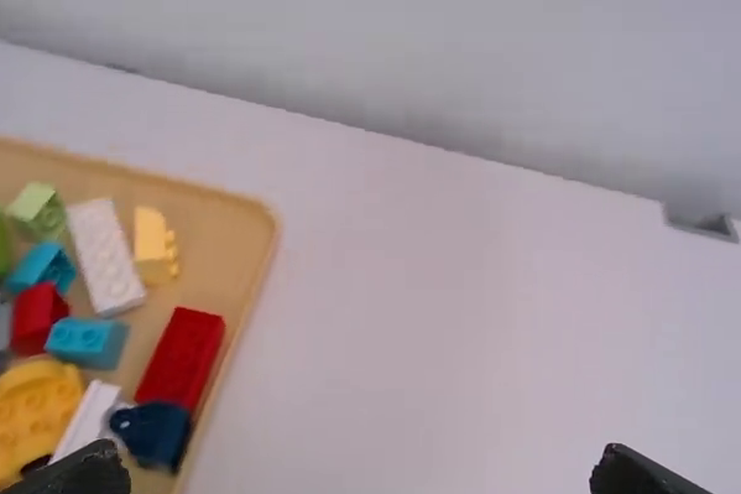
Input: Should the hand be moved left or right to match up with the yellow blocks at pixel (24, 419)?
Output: Left
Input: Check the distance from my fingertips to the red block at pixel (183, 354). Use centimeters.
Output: Approx. 22.1 cm
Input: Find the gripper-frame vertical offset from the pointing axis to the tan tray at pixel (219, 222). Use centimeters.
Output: Down by 4.2 cm
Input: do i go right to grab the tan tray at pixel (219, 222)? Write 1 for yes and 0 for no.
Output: 0
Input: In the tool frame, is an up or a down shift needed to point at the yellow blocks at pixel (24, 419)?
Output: Down
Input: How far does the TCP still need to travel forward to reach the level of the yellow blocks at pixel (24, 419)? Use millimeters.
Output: Approx. 134 mm
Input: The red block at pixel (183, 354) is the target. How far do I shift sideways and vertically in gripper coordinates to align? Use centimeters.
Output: Left by 10.4 cm and down by 8.8 cm
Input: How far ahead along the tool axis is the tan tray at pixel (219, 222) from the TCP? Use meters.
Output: Approx. 0.291 m
